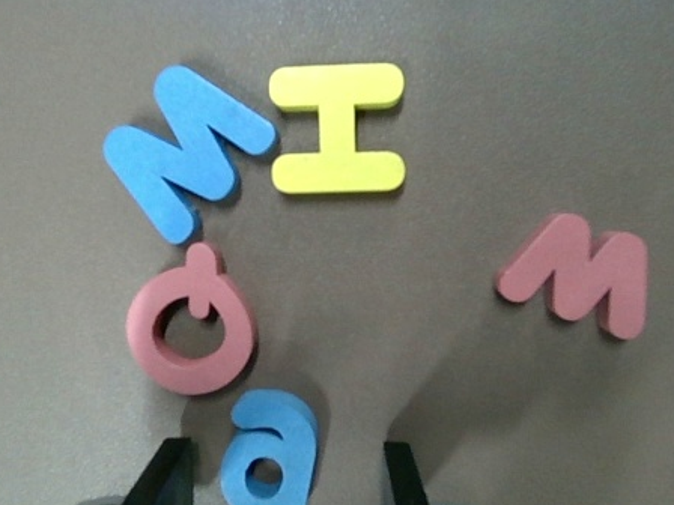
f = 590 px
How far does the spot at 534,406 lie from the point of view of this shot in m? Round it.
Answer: About 0.15m.
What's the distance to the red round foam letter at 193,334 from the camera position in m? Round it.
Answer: About 0.15m.
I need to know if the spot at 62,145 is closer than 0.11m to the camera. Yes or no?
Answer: No.
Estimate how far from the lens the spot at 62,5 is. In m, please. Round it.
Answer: About 0.15m.
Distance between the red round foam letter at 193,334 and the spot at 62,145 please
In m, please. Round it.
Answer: About 0.06m.
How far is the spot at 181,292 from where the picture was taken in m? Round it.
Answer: About 0.14m.
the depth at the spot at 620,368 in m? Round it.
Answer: About 0.15m.
